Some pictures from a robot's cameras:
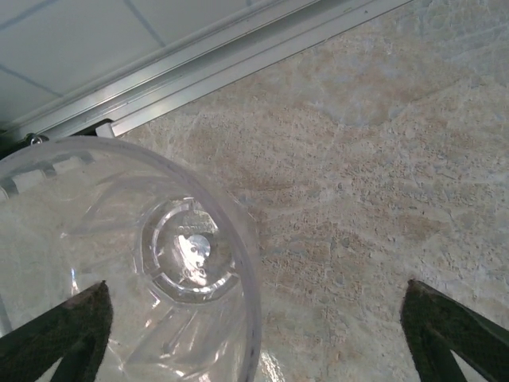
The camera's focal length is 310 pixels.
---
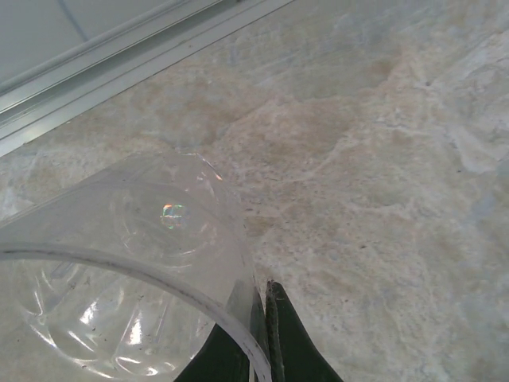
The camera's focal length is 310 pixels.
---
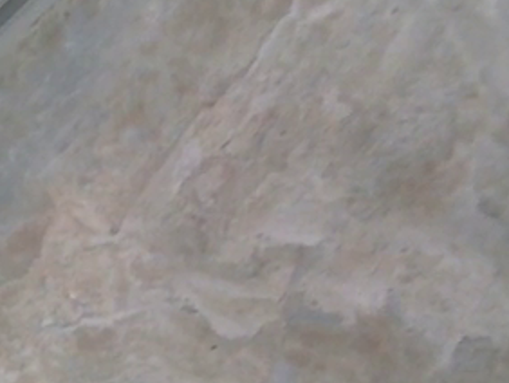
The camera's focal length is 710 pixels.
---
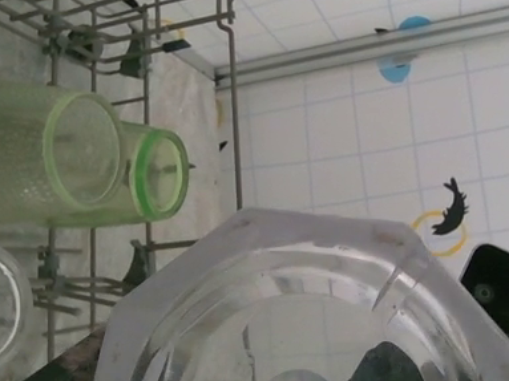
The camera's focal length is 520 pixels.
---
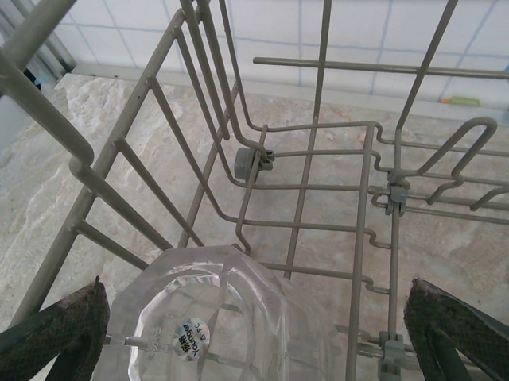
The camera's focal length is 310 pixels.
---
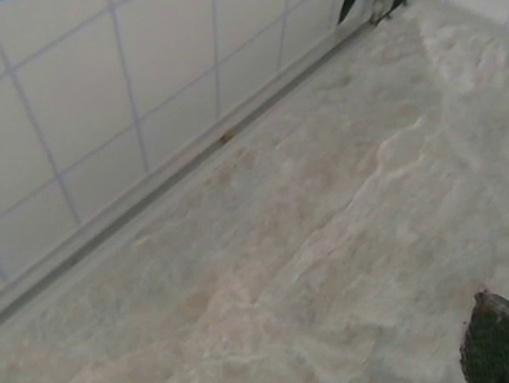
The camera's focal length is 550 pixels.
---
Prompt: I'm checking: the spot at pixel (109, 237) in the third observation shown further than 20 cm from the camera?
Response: yes

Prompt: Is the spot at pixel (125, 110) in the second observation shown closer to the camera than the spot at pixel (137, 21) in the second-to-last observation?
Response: yes

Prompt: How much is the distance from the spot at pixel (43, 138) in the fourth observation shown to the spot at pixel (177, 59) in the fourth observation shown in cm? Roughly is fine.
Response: 48

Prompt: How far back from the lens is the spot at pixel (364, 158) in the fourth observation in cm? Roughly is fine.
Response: 78

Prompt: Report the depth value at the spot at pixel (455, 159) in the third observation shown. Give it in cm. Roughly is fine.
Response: 32

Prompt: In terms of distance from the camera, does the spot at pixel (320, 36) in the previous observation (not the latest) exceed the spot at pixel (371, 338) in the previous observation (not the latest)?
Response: yes

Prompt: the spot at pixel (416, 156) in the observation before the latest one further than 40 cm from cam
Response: no

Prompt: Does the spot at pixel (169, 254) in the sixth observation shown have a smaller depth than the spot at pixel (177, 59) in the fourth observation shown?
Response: yes

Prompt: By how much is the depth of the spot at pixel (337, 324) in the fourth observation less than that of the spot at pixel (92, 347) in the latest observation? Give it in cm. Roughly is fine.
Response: 24

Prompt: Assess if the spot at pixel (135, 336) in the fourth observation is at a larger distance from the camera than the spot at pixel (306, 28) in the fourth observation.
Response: no

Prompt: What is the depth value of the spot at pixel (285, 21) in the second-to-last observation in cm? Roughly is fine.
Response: 30

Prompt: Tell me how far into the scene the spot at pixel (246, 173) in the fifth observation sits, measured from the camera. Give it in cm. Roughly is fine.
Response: 26

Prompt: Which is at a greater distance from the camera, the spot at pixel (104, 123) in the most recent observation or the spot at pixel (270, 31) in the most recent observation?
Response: spot at pixel (270, 31) in the most recent observation

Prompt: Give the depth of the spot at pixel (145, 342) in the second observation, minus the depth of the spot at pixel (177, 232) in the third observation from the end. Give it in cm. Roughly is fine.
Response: -48

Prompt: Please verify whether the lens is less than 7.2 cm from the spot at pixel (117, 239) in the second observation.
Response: no

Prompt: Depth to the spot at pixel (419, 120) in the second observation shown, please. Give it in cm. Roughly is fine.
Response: 20

